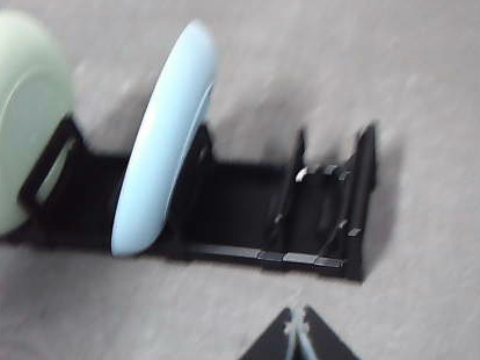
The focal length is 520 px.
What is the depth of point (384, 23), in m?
0.661
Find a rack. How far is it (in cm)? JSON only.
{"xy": [318, 216], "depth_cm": 49.6}
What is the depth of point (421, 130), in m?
0.553
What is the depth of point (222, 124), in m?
0.599
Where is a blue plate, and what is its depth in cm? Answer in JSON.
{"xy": [164, 135], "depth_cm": 35.3}
